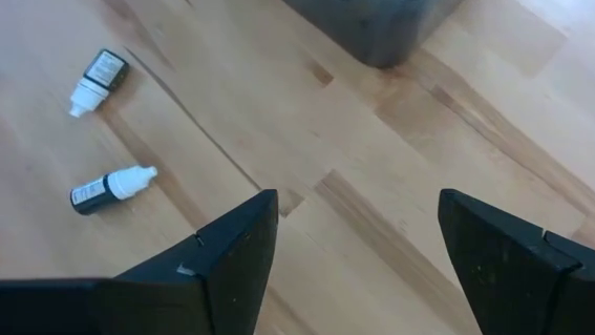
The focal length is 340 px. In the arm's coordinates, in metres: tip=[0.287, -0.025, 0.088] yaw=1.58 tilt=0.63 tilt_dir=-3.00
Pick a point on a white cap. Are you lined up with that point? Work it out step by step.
White cap: at (129, 181)
Spot straight below the gripper: (368, 223)
Gap right in the picture ≈ -0.142 m
Gap up in the picture ≈ 0.024 m
Picture right, in the arm's axes = (cos(yaw), sin(yaw)) = (cos(1.58), sin(1.58)) = (-0.009, 1.000)
Picture up, in the arm's axes = (-sin(yaw), cos(yaw)) = (-1.000, -0.009)
Move = gap right * picture right + gap up * picture up = -0.142 * (-0.009, 1.000) + 0.024 * (-1.000, -0.009) = (-0.023, -0.142) m
Target = tip + move = (0.287, -0.025) + (-0.023, -0.142) = (0.264, -0.167) m
Length of the move = sqrt((-0.023)^2 + (-0.142)^2) = 0.144 m
Lined up (within 0.02 m)? 0.144 >= 0.02, so no
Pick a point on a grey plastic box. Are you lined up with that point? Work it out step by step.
Grey plastic box: at (379, 25)
Spot straight below the gripper: (368, 223)
Gap right in the picture ≈ 0.009 m
Gap up in the picture ≈ 0.098 m
Picture right, in the arm's axes = (cos(yaw), sin(yaw)) = (cos(1.58), sin(1.58)) = (-0.009, 1.000)
Picture up, in the arm's axes = (-sin(yaw), cos(yaw)) = (-1.000, -0.009)
Move = gap right * picture right + gap up * picture up = 0.009 * (-0.009, 1.000) + 0.098 * (-1.000, -0.009) = (-0.098, 0.008) m
Target = tip + move = (0.287, -0.025) + (-0.098, 0.008) = (0.189, -0.017) m
Length of the move = sqrt((-0.098)^2 + 0.008^2) = 0.098 m
Lined up (within 0.02 m)? 0.098 >= 0.02, so no
